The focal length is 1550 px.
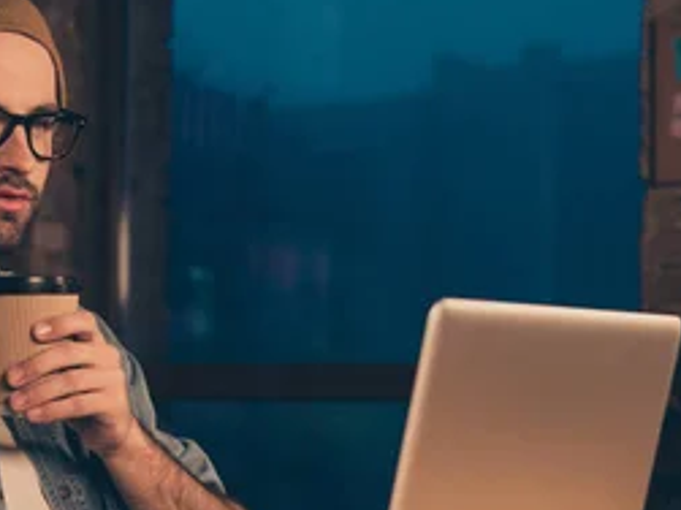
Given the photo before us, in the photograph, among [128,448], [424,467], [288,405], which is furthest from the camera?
[288,405]

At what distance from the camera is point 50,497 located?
1.57 m

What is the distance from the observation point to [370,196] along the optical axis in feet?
12.9

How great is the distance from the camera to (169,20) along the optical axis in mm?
4207

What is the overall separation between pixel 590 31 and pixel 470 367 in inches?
111

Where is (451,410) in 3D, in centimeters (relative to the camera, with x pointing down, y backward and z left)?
(9, -90, -6)

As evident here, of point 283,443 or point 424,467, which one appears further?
point 283,443

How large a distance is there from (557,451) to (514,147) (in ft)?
9.10

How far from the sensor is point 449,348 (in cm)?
88

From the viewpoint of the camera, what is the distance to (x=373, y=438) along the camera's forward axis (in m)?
3.77

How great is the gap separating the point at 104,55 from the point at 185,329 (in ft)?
2.48

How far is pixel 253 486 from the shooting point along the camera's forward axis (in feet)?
13.3

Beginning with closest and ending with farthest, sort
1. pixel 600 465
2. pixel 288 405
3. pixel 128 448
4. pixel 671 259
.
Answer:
pixel 600 465 → pixel 128 448 → pixel 671 259 → pixel 288 405

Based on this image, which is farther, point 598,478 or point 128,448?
point 128,448

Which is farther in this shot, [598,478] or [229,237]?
[229,237]

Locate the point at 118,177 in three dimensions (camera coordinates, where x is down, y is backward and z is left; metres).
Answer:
(-0.20, -4.11, 0.59)

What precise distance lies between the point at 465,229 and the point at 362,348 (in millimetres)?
388

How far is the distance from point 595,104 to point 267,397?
1.04 meters

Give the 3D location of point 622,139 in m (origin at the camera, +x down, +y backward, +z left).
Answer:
(-0.26, -3.51, -0.63)

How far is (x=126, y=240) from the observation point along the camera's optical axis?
4.11 meters

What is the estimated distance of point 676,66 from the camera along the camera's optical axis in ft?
10.3

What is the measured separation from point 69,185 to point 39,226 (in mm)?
165

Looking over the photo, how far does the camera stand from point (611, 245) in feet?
11.6
